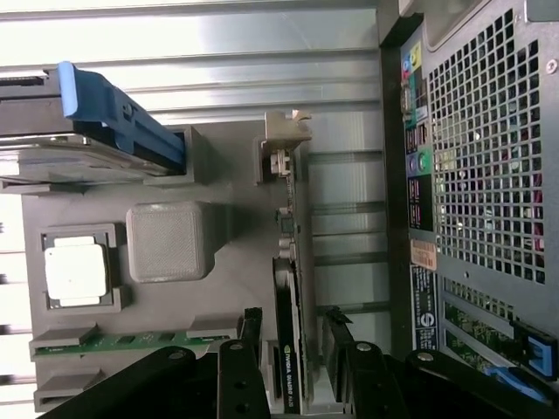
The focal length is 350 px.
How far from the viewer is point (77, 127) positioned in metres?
0.110

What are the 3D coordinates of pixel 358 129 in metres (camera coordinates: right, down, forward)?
(0.062, -0.065, 0.267)

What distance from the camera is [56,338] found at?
0.772 ft

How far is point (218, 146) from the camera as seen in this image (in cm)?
26.1

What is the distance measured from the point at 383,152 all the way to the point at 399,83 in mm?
50

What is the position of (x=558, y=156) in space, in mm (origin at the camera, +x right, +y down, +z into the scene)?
(98, -20, 119)

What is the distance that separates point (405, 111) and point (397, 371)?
0.632 ft

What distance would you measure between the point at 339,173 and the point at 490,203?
12.5 centimetres

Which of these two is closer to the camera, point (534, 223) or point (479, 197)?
point (534, 223)

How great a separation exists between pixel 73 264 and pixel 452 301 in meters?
0.264

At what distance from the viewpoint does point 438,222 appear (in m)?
0.208

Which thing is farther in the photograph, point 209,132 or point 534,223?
point 209,132

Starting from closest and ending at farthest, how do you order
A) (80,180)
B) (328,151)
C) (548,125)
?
(548,125), (80,180), (328,151)

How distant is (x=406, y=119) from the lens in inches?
9.41

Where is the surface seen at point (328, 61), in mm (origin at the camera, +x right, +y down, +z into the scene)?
(39, -118, 265)

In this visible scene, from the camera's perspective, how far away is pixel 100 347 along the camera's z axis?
238 mm

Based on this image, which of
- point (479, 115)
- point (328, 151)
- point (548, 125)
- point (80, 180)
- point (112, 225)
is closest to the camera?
point (548, 125)

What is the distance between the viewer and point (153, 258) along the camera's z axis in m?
0.120

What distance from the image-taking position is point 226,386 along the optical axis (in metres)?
0.079

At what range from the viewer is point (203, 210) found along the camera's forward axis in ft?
0.407

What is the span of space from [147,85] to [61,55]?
0.071 meters

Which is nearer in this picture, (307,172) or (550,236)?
(550,236)

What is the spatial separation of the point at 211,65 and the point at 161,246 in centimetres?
19.2
